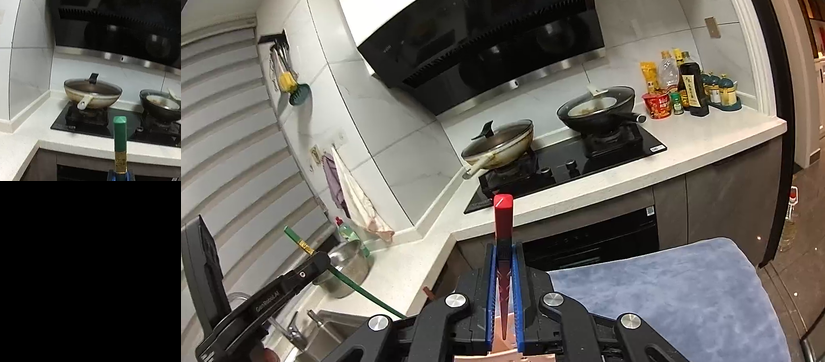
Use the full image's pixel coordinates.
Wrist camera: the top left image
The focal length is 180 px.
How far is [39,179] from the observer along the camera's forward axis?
766 millimetres

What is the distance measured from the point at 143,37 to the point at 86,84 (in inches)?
17.11

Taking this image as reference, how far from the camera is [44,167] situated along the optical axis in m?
0.748

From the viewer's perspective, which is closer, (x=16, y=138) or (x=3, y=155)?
(x=3, y=155)

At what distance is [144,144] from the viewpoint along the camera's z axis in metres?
0.765

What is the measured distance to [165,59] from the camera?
3.480ft

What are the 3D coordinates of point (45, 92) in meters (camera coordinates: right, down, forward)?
(-0.306, 0.007, 1.179)

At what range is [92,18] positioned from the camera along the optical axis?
0.951 m

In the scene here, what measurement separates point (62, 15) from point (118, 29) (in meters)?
0.336

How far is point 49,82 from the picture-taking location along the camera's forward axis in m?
1.271

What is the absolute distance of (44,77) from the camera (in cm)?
111.3

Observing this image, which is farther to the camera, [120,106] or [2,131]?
[120,106]

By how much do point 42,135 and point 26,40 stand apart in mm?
435

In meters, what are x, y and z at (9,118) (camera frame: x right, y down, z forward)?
(-0.357, 0.107, 0.715)

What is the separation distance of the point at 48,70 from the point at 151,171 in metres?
0.901

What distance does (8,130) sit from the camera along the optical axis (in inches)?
27.82

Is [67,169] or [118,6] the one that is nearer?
[67,169]

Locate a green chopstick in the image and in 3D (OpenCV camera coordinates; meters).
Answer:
(120, 143), at (0.016, 0.029, 0.093)
